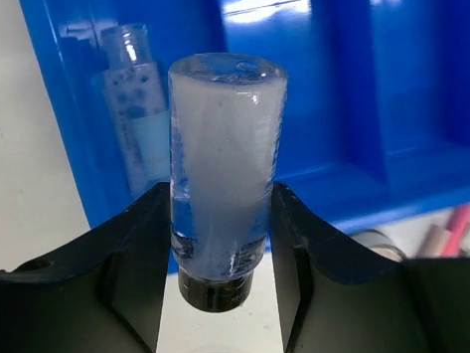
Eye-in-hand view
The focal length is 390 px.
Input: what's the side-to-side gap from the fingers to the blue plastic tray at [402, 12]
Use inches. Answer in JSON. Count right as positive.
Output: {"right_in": 4.9}
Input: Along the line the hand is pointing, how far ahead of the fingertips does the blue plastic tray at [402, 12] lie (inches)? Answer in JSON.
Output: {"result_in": 6.3}
